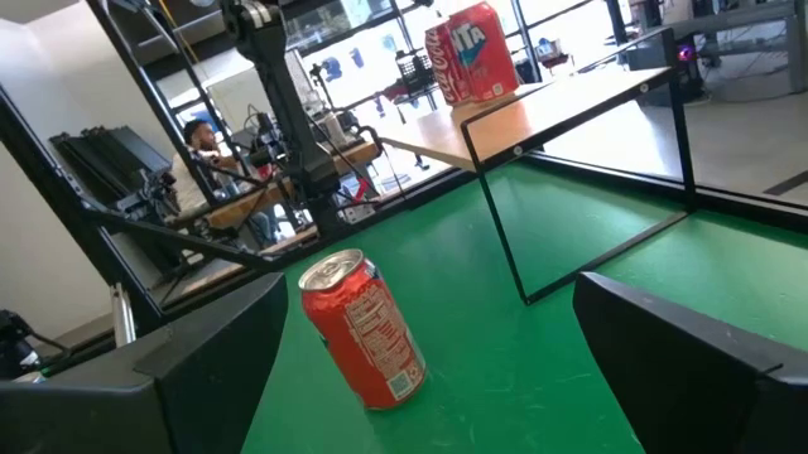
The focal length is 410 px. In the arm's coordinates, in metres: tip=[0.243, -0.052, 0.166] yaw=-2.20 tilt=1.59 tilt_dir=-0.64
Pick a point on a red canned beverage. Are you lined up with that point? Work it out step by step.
Red canned beverage: at (349, 304)
Spot straight below the gripper: below the picture
Offset right in the picture ≈ -0.084 m
Offset up in the picture ≈ 0.169 m
Picture right, in the arm's axes = (cos(yaw), sin(yaw)) = (cos(-2.20), sin(-2.20)) = (-0.589, -0.808)
Picture up, in the arm's axes = (-sin(yaw), cos(yaw)) = (0.808, -0.589)
Move = offset right * picture right + offset up * picture up = -0.084 * (-0.589, -0.808) + 0.169 * (0.808, -0.589) = (0.186, -0.032) m
New position = tip + move = (0.243, -0.052) + (0.186, -0.032) = (0.429, -0.084) m
Distance to move = sqrt(0.186^2 + (-0.032)^2) = 0.189 m
Lined up (within 0.02 m)? 0.189 >= 0.02, so no
